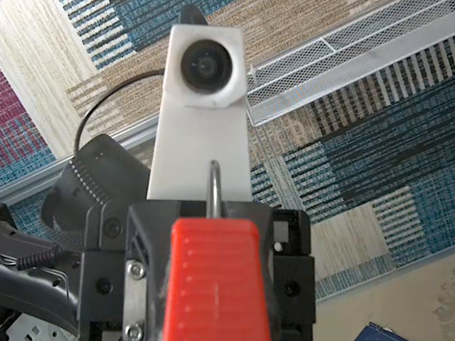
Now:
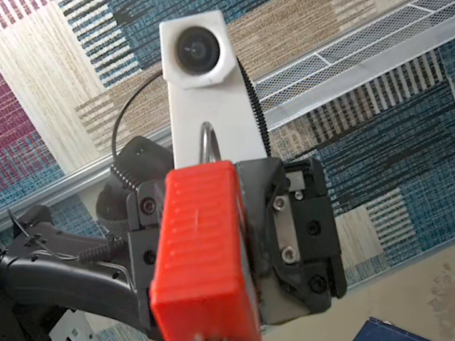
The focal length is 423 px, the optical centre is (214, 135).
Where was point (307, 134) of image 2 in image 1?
[310, 125]
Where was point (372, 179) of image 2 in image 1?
[379, 175]
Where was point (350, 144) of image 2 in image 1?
[357, 137]
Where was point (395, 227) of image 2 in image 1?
[403, 227]
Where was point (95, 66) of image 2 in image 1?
[87, 47]
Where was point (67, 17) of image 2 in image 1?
out of view
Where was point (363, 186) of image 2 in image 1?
[370, 182]
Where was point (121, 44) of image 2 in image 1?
[114, 24]
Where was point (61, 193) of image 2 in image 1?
[47, 180]
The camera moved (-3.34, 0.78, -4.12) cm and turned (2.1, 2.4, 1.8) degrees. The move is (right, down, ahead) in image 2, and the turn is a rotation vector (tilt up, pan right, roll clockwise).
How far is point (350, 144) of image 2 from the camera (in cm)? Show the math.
Match in image 1: (357, 137)
Lens distortion: small
Corrected for the turn = (357, 137) rotated by (-2.1, -2.4, -1.8) degrees = (338, 148)
Parallax in x = 338 - 350 = -12 px
Pixels from centre = 338 - 214 = 124 px
Depth = (focal length * move right - pixels from centre * move ahead) / parallax = (423 * (-3.34) - 124 * (-4.12)) / (-12) = (-1412.82 - (-510.88)) / (-12) = -901.94 / (-12) = 75.2 cm
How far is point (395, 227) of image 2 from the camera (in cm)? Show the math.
Match in image 1: (403, 227)
Lens distortion: small, but non-square pixels can throw off triangulation
Depth by eye ≈ 81.1 cm
